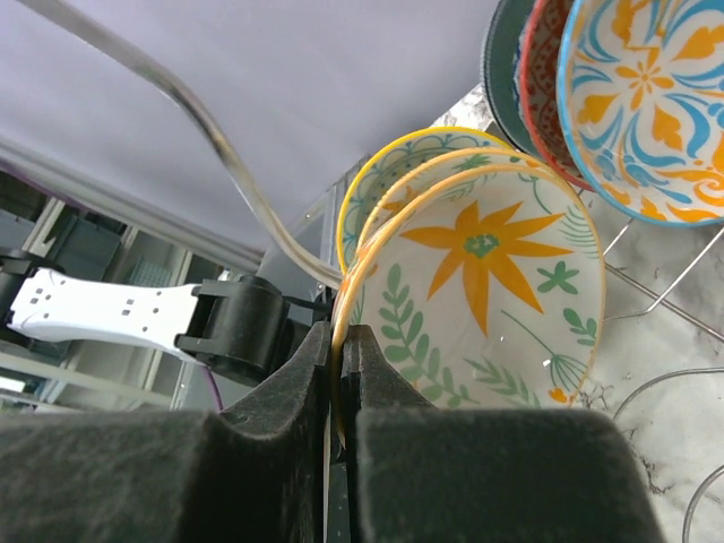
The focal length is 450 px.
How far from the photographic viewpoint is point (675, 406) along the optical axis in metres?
0.214

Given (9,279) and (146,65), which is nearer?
(146,65)

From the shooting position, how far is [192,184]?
0.653 m

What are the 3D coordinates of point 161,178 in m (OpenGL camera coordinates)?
(-0.295, 0.139, -0.644)

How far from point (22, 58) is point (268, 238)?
15.19 inches

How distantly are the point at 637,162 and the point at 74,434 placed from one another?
24.6 centimetres

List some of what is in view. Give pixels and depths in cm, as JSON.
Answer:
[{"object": "flowered bowl", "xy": [487, 294], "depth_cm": 18.5}]

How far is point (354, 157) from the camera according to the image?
1.998 feet

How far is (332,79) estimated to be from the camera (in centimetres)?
51.2

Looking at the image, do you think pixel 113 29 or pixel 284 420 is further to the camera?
pixel 113 29

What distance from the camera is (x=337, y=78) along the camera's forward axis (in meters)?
0.511

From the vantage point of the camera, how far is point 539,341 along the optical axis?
19.0 cm

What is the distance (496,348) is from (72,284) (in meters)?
0.407

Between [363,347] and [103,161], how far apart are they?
648 mm

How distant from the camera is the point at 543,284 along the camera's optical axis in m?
0.186

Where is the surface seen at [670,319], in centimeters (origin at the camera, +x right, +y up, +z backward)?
(16.1, -2.4, -23.1)

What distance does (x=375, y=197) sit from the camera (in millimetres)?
251

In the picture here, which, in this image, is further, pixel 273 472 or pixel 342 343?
pixel 342 343
